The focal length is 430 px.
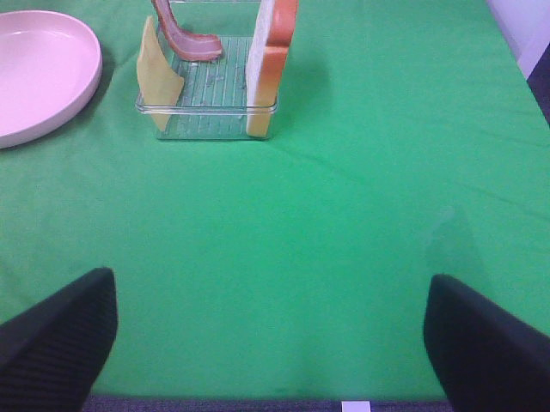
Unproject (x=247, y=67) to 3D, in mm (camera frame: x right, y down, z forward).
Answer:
(-29, -130, 454)

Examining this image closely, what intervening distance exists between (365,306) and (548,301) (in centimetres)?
14.2

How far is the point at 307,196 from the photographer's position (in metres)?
0.39

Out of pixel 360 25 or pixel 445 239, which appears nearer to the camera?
pixel 445 239

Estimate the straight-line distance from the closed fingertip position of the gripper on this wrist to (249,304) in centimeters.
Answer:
22.4

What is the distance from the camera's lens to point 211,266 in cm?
35.4

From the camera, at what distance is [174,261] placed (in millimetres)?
357

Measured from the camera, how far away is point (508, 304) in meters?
0.34

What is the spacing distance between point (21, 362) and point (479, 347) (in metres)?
0.09

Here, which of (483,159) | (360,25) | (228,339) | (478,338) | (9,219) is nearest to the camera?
(478,338)

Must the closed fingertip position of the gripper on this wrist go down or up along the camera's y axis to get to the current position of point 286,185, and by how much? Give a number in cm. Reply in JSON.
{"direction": "up", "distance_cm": 3.6}

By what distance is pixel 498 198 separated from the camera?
391 millimetres

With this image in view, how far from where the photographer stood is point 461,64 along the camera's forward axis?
0.50m

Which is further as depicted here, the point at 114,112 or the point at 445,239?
the point at 114,112

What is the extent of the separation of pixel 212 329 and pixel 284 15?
0.25m

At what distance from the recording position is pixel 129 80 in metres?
0.48

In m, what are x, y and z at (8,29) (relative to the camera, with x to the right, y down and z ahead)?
(-0.317, -0.192, 0.515)

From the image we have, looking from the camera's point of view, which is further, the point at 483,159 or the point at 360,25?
the point at 360,25

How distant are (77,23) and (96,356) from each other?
0.49m

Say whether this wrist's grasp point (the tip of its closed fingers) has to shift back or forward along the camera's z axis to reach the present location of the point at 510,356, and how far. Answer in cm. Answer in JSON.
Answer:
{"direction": "back", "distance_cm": 3.5}

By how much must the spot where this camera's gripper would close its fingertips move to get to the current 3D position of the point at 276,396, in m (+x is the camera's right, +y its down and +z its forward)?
(0.001, 0.112, 0.180)

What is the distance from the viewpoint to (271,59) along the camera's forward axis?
0.36m

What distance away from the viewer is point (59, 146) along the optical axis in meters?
0.43

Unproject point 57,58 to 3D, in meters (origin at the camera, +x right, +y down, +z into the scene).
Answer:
(-0.248, -0.150, 0.494)

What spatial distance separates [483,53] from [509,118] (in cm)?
10.6

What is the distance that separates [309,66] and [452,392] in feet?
1.43

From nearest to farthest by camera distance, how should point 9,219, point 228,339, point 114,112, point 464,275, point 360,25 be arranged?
point 228,339 < point 464,275 < point 9,219 < point 114,112 < point 360,25
